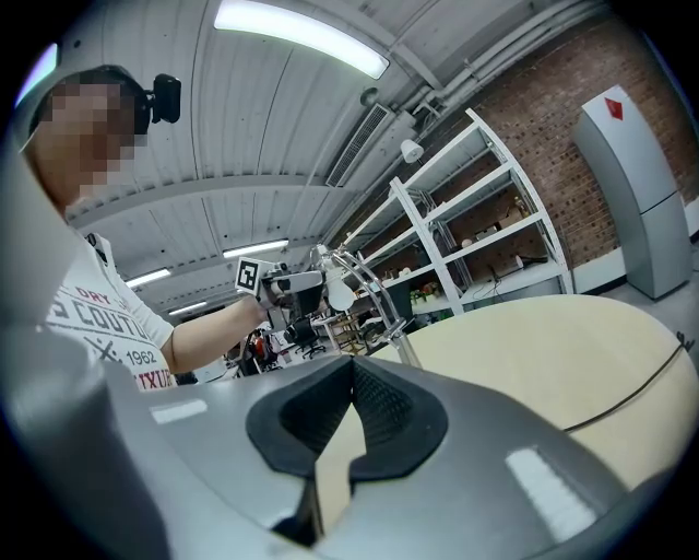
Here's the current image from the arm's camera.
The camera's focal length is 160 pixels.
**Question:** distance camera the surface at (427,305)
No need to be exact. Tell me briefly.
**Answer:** About 1.8m.

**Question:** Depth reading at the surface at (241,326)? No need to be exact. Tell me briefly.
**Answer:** That's 0.3m.

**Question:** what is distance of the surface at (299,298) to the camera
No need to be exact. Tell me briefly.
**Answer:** Somewhere near 0.3m.

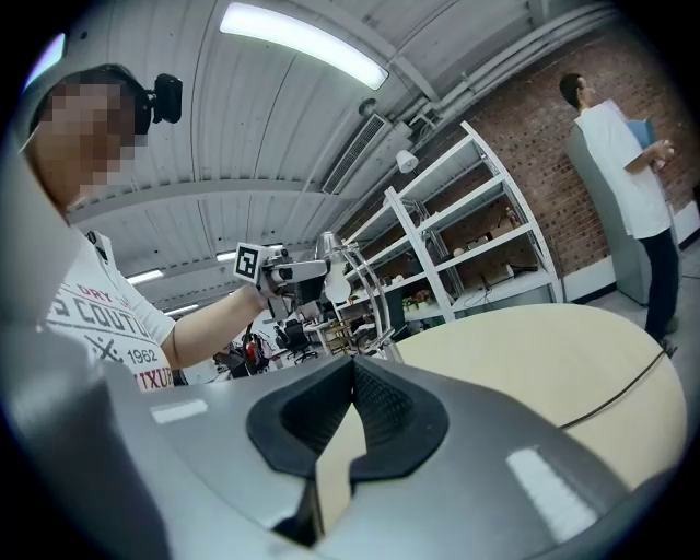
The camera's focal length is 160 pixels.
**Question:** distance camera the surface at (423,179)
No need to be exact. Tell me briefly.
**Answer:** About 1.4m.

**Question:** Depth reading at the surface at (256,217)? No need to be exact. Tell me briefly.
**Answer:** That's 2.4m.

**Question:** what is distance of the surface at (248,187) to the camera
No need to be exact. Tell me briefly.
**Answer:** Somewhere near 1.6m.

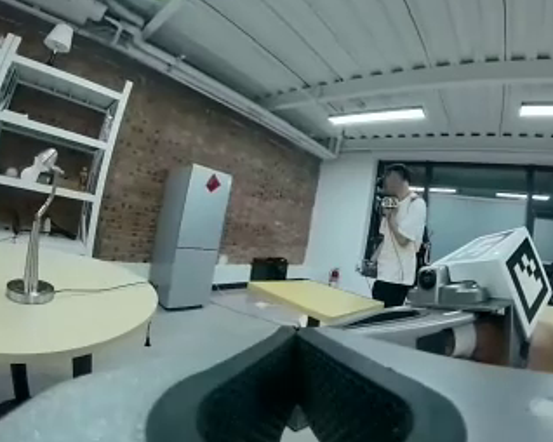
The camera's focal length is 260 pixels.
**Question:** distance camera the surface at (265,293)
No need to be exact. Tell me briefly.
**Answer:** About 1.4m.

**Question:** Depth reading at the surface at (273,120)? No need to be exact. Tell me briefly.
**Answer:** That's 3.5m.

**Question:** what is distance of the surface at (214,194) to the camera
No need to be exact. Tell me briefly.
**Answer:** Somewhere near 2.7m.

